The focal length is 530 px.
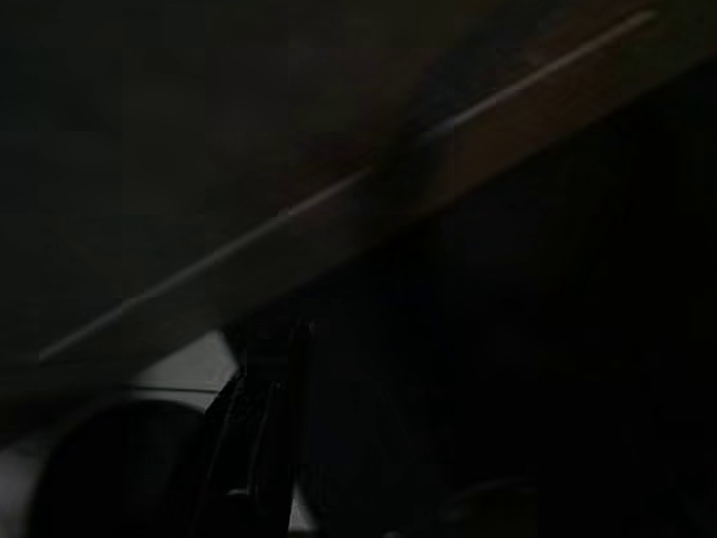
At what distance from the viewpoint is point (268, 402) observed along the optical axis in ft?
0.276

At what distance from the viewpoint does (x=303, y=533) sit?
622mm

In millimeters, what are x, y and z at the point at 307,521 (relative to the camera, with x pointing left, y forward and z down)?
(62, 631, 305)

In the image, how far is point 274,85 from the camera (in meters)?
0.209

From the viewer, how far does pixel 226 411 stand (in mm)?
81

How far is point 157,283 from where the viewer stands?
353 millimetres

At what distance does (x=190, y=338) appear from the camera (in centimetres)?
61.5

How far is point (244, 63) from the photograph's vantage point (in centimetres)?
18.5

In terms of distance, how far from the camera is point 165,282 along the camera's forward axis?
14.08 inches

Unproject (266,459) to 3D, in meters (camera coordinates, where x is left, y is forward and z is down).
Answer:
(0.014, 0.078, 0.028)

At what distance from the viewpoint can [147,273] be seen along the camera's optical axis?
0.327m
